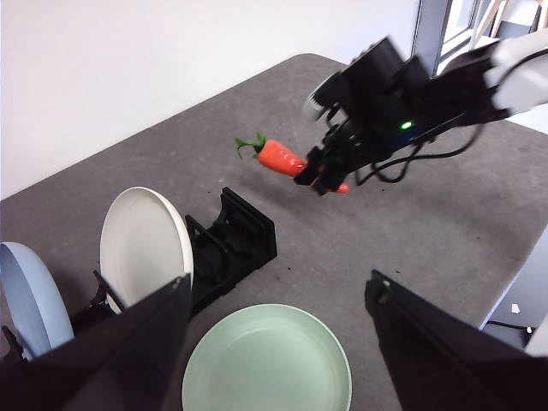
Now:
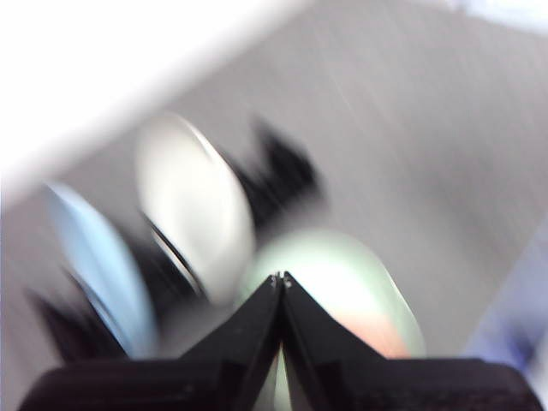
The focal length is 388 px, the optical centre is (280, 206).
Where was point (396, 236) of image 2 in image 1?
[347, 303]
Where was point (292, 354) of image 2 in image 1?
on the gripper
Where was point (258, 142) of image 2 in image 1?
[219, 201]
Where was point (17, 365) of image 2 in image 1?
out of view
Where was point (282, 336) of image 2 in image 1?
on the gripper
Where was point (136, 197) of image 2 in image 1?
[90, 249]
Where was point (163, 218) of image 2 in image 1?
[116, 274]
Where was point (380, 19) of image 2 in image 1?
hidden
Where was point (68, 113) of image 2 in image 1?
[29, 159]
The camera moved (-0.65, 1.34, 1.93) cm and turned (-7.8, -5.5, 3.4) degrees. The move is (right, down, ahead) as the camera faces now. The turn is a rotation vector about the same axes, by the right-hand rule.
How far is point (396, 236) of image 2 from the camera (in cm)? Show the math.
In image 1: (347, 303)
Lens distortion: small
Corrected for the turn = (347, 303) rotated by (7.8, 5.5, -3.4) degrees = (388, 245)
Parallax in y = 245 - 236 = 9 px, too small to triangulate
Depth ≈ 53.7 cm
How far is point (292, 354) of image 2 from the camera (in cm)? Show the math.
In image 1: it moves with the camera, so can't triangulate
Depth ≈ 9.8 cm
